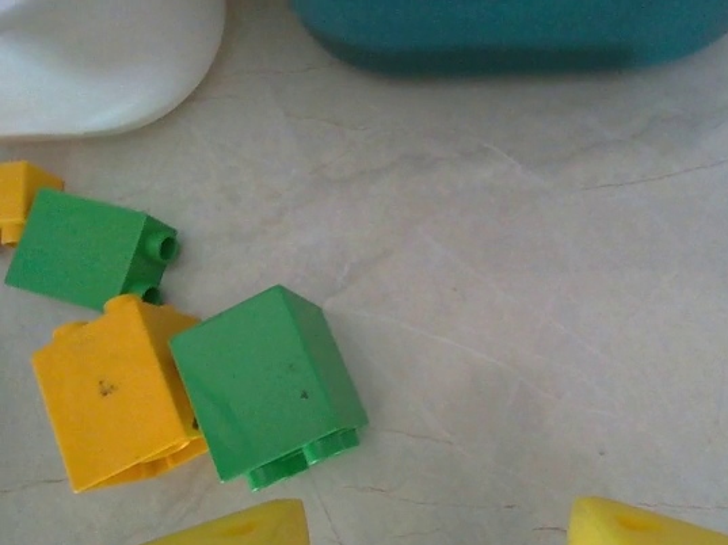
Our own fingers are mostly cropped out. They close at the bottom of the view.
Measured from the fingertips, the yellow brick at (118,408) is 9 cm away.
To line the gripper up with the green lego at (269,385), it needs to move 4 cm to the left.
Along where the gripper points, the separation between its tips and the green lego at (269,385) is 4 cm.
